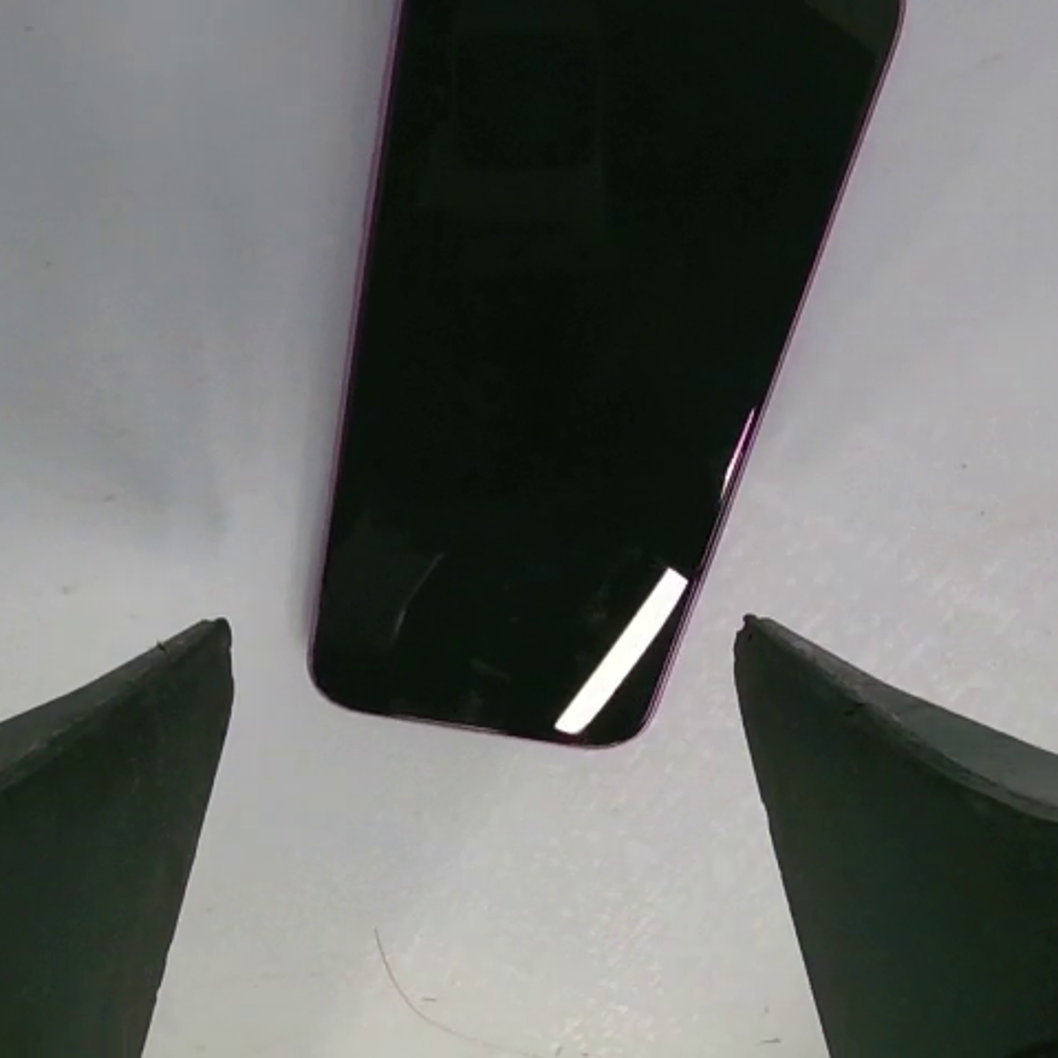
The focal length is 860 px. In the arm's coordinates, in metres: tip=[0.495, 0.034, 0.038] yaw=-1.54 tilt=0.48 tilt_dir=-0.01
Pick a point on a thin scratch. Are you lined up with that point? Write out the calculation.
Thin scratch: at (391, 975)
Going straight down, the gripper lands at: (473, 588)
Offset right in the image ≈ -0.022 m
Offset up in the image ≈ -0.114 m
Image right, in the arm's axes = (cos(yaw), sin(yaw)) = (cos(-1.54), sin(-1.54)) = (0.031, -1.000)
Image up, in the arm's axes = (-sin(yaw), cos(yaw)) = (1.000, 0.031)
Move = offset right · image right + offset up · image up = -0.022 · (0.031, -1.000) + (-0.114) · (1.000, 0.031) = (-0.115, 0.018) m
Goal = tip + move = (0.495, 0.034) + (-0.115, 0.018) = (0.380, 0.052) m
Distance to move = √((-0.115)² + 0.018²) = 0.116 m
Lined up (within 0.02 m)? 0.116 ≥ 0.02, so no
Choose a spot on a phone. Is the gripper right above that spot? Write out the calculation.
Phone: at (611, 175)
Going straight down, the gripper lands at: (473, 588)
Offset right in the image ≈ 0.022 m
Offset up in the image ≈ 0.073 m
Image right, in the arm's axes = (cos(yaw), sin(yaw)) = (cos(-1.54), sin(-1.54)) = (0.031, -1.000)
Image up, in the arm's axes = (-sin(yaw), cos(yaw)) = (1.000, 0.031)
Move = offset right · image right + offset up · image up = 0.022 · (0.031, -1.000) + 0.073 · (1.000, 0.031) = (0.074, -0.020) m
Goal = tip + move = (0.495, 0.034) + (0.074, -0.020) = (0.569, 0.014) m
Distance to move = √(0.074² + (-0.020)²) = 0.077 m
Lined up (within 0.02 m)? 0.077 ≥ 0.02, so no
